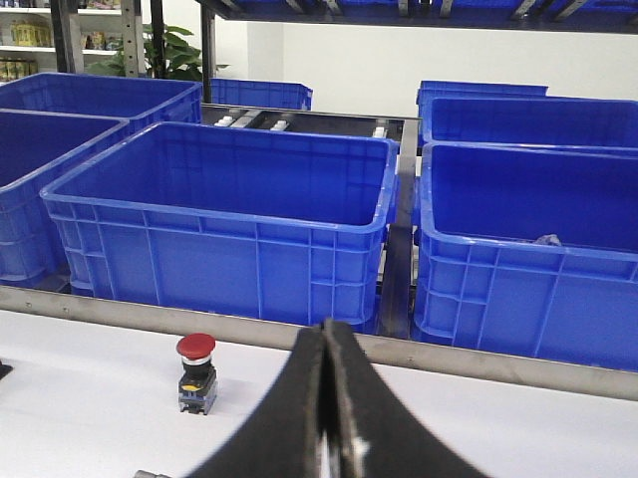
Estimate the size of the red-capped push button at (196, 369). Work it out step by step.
Actual size ≈ 8.2 cm
Opposite edges: (196, 334), (198, 413)
Apparent size = √((198 - 196)² + (413 - 334)²) = 79 px
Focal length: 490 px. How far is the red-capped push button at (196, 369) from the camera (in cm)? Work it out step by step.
Distance = focal length × actual size / apparent size = 490 × 8.2 / 79 = 50.9 cm
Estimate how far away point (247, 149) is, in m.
0.848
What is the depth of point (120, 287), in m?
0.653
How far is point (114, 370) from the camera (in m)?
0.573
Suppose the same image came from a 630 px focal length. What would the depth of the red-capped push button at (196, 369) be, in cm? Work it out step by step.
Distance = focal length × actual size / apparent size = 630 × 8.2 / 79 = 65.4 cm
